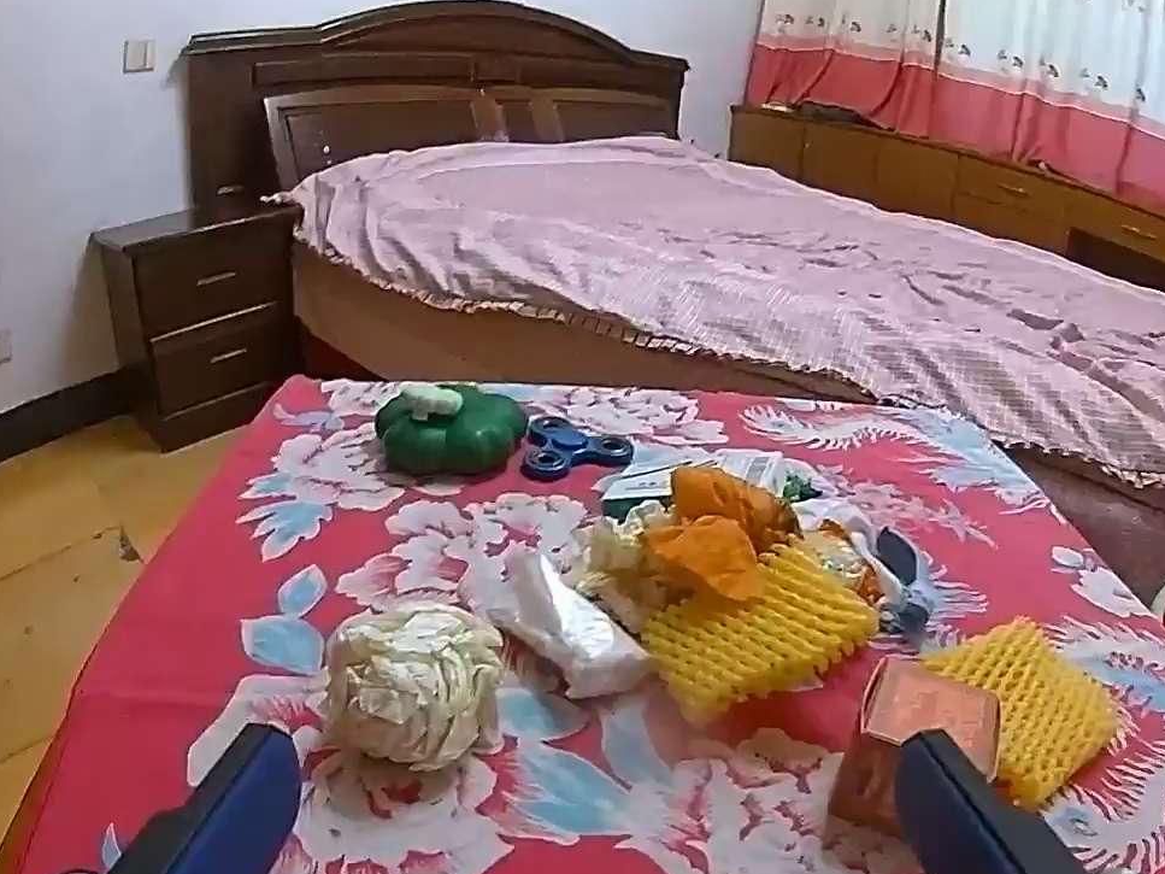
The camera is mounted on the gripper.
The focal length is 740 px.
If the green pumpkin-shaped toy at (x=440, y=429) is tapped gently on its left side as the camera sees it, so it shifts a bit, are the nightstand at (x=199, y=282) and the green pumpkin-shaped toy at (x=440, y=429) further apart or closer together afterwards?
Further apart.
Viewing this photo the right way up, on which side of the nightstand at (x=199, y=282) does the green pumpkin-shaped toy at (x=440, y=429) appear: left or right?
Right.
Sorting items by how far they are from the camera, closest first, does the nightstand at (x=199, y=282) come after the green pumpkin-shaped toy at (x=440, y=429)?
Yes.
